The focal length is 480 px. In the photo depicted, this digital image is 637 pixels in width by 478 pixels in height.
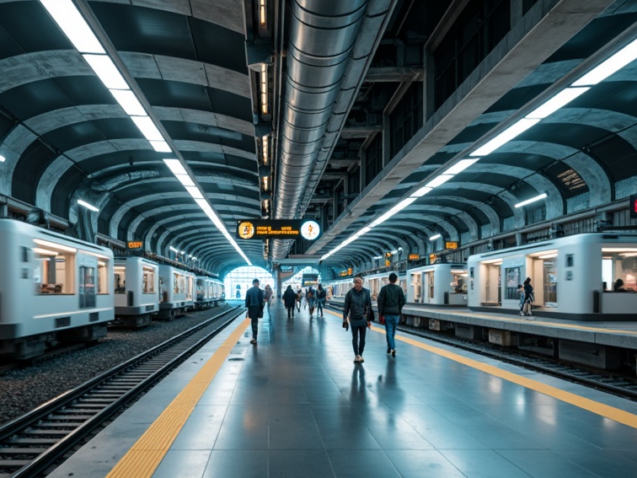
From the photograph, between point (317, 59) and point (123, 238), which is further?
point (123, 238)

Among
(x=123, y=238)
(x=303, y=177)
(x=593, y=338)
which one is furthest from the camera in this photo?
(x=123, y=238)

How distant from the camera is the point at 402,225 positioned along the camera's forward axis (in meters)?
38.9

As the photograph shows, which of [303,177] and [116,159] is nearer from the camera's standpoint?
[303,177]

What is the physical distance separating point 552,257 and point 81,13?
1411 centimetres

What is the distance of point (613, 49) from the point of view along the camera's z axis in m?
7.99

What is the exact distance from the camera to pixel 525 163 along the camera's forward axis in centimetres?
2215

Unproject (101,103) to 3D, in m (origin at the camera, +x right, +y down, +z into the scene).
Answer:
(-7.32, -4.54, 15.67)

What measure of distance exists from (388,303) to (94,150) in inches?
617

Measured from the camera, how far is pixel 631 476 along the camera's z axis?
3.71 meters

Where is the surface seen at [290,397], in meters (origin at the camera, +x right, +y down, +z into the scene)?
(-0.38, 2.03, 6.10)

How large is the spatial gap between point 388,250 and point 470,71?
4314cm

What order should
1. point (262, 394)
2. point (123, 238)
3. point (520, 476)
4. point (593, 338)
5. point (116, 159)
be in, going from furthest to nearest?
point (123, 238)
point (116, 159)
point (593, 338)
point (262, 394)
point (520, 476)

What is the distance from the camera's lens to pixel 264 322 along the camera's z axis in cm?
2060

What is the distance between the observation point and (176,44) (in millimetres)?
12302

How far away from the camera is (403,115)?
1439 centimetres

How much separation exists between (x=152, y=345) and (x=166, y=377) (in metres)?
5.95

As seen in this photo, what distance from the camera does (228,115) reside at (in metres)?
16.5

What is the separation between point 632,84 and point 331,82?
35.6 feet

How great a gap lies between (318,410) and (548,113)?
8713mm

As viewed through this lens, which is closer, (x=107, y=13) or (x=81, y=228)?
(x=107, y=13)

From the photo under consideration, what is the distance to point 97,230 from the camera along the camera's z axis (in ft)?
87.5

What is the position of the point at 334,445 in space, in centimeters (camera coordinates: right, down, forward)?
(12, 182, 422)
